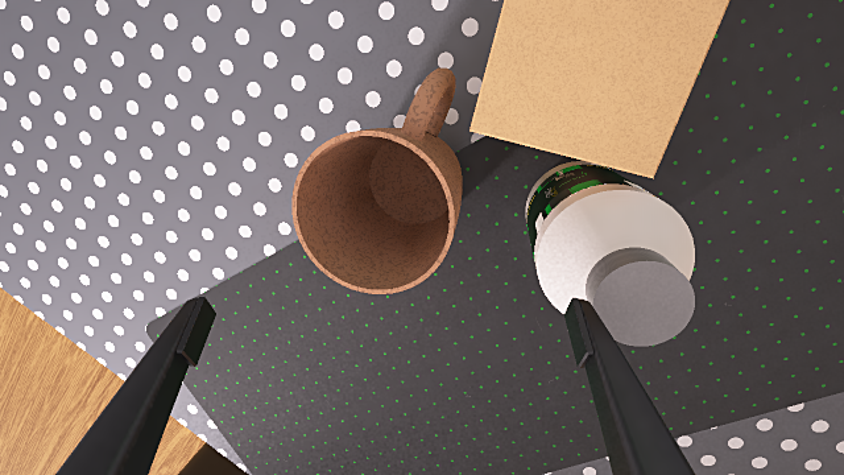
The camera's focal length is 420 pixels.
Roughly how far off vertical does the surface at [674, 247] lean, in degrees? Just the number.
34
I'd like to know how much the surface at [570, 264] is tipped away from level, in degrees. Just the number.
56
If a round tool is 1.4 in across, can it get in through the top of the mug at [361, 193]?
yes
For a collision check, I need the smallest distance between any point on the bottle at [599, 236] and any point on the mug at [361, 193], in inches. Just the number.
1.4
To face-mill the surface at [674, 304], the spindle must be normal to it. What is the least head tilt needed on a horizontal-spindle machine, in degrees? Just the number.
90
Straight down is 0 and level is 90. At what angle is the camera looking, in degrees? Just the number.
20
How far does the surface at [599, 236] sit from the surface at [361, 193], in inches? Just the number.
5.7
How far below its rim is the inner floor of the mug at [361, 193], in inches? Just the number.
3.5
